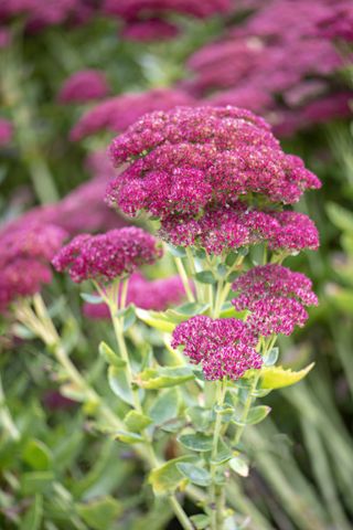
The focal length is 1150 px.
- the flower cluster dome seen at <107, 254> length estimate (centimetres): 6.3
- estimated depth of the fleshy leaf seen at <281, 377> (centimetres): 63.9
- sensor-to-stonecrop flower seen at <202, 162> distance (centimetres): 61.4
